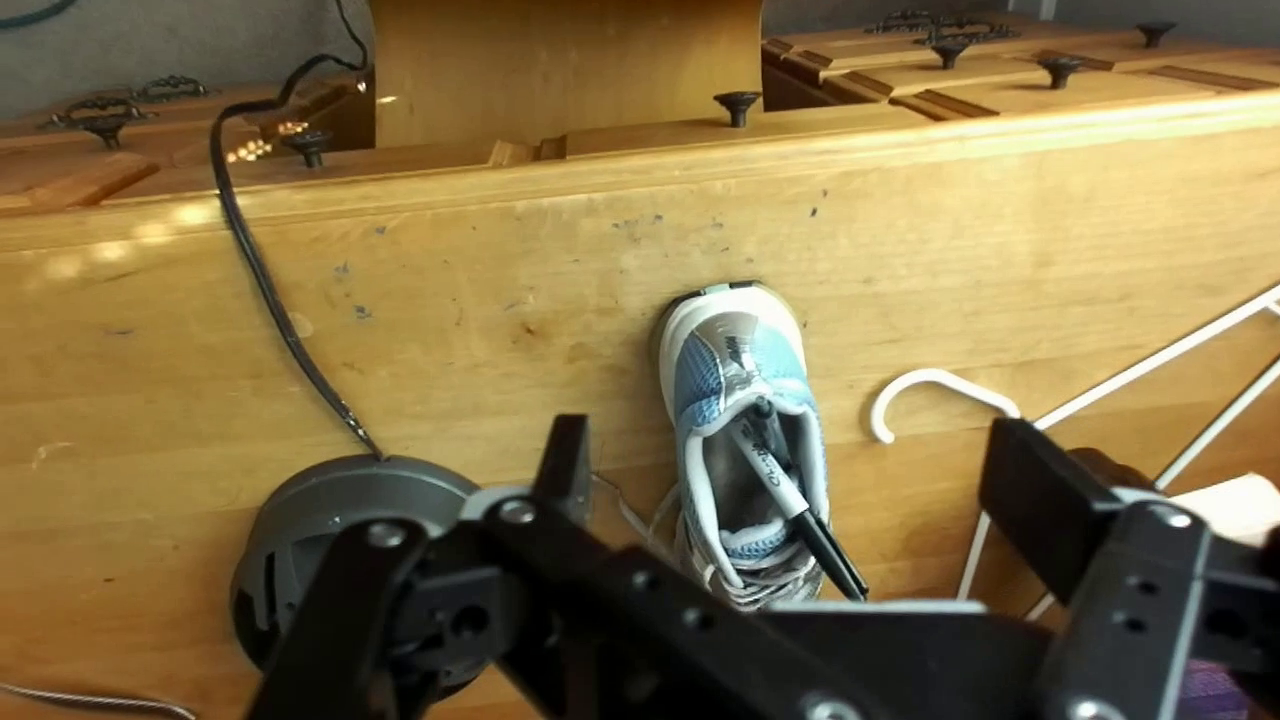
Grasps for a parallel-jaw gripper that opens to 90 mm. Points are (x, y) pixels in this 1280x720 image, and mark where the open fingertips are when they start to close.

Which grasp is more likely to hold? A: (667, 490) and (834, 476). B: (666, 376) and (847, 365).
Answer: A

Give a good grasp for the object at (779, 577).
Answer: [[668, 488], [836, 465]]

